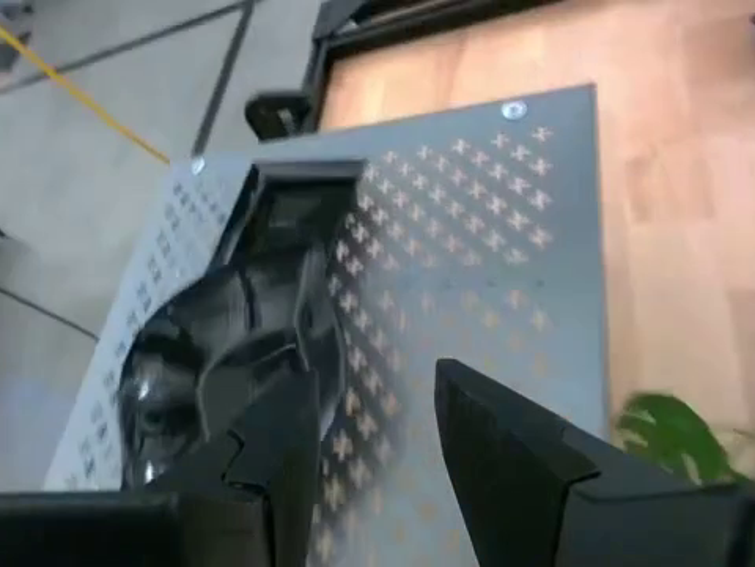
**Question:** The square plate located at column 288, row 205 closer than 3 inches to the fingertips?
**Answer:** Nope.

**Question:** The rounded plate located at column 211, row 355 closer than 5 inches to the fingertips?
**Answer:** Yep.

